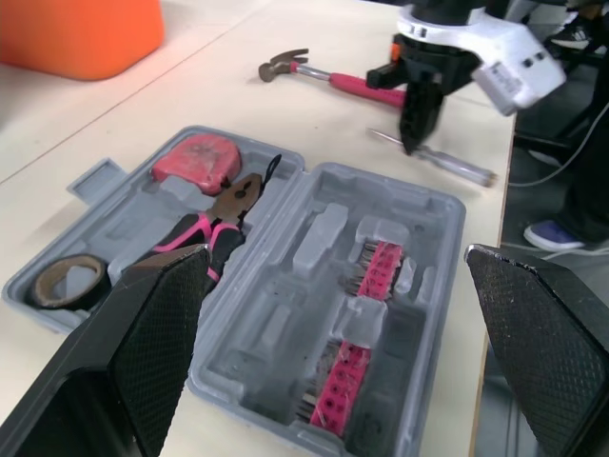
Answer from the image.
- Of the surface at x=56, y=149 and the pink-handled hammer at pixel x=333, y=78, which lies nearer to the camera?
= surface at x=56, y=149
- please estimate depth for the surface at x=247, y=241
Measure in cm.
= 25.6
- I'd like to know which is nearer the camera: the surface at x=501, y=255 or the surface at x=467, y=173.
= surface at x=501, y=255
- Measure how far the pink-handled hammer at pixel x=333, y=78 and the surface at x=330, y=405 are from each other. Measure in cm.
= 34.4
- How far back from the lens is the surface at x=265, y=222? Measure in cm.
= 26.3
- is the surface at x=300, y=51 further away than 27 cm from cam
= Yep.
